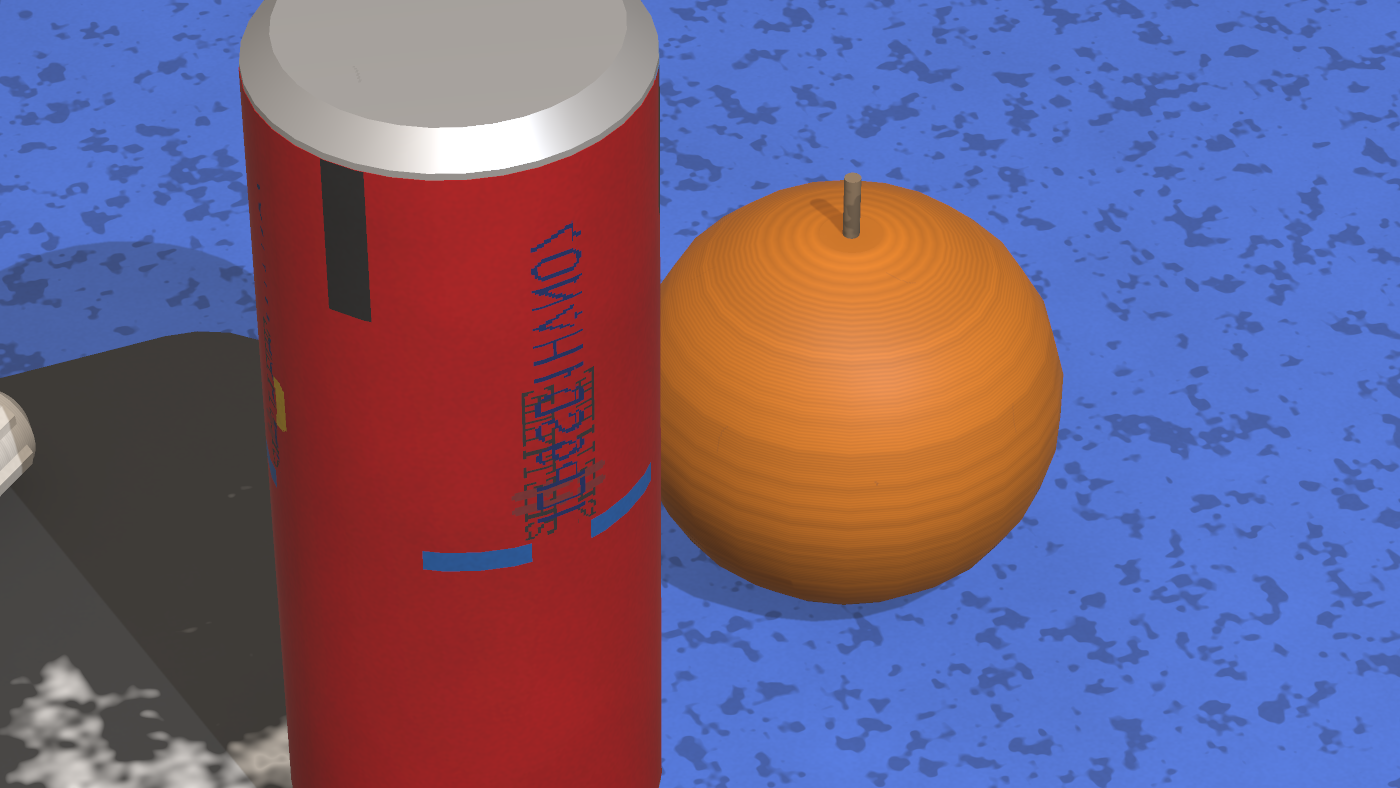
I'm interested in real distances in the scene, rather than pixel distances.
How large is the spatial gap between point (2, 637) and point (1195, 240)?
214mm

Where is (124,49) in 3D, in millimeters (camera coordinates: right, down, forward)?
(-102, -61, 807)

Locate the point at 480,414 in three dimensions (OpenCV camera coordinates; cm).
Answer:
(-2.8, 0.3, 58.0)

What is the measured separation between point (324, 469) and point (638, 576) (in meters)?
0.049

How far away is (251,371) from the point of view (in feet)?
2.404

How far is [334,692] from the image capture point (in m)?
0.619

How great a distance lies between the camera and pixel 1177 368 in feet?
2.424

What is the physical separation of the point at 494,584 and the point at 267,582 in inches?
4.04

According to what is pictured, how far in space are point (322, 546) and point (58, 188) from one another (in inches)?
7.50

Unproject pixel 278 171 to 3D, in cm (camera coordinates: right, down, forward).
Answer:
(-5.2, -2.8, 56.8)

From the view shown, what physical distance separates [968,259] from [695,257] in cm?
4.1

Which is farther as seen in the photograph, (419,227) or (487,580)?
(487,580)

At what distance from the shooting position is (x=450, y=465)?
585 mm

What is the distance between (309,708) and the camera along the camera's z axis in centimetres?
62.7

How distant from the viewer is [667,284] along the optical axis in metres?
0.679

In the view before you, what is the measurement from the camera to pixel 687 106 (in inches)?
31.29

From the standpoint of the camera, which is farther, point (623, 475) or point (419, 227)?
point (623, 475)

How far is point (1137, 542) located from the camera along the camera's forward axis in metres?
0.706

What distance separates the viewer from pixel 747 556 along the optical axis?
671mm

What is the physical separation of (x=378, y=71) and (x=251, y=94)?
0.054 feet

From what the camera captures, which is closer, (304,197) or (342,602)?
(304,197)
